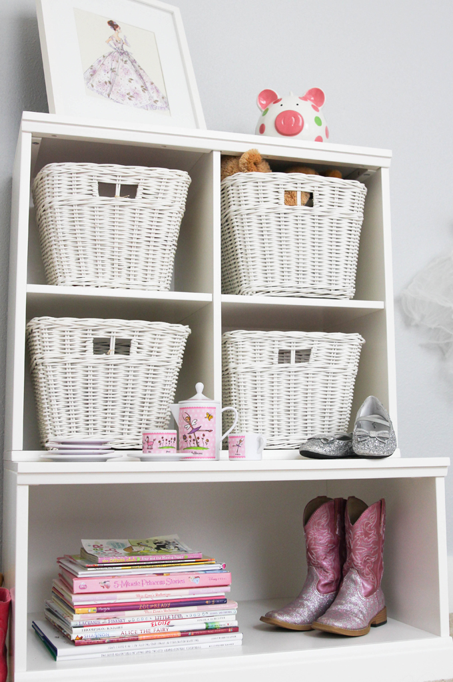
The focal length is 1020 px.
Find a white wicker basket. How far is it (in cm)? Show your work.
Position in the image: (104, 375)
Endpoints: (31, 377), (177, 374)
Span in pixels = √((177 - 31)² + (377 - 374)²) = 146 px
True span ≈ 24.4 cm
Depth = focal length · true span / span in pixels = 1020 · 24.4 / 146 = 170.5 cm
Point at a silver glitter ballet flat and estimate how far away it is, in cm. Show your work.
Position in the image: (373, 430)
Endpoints: (370, 395), (375, 456)
Span in pixels = √((375 - 370)² + (456 - 395)²) = 61 px
True span ≈ 10.1 cm
Depth = focal length · true span / span in pixels = 1020 · 10.1 / 61 = 168.9 cm
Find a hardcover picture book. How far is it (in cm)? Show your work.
Position in the image: (138, 550)
Endpoints: (80, 550), (200, 551)
Span in pixels = √((200 - 80)² + (551 - 550)²) = 120 px
True span ≈ 20.1 cm
Depth = focal length · true span / span in pixels = 1020 · 20.1 / 120 = 170.8 cm
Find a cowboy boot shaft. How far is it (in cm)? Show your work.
Position in the image: (360, 573)
Endpoints: (350, 635), (370, 505)
Span in pixels = √((370 - 350)² + (635 - 505)²) = 132 px
True span ≈ 22.3 cm
Depth = focal length · true span / span in pixels = 1020 · 22.3 / 132 = 172.3 cm
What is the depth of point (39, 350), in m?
1.689
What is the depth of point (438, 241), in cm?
222.5
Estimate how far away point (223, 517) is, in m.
1.985
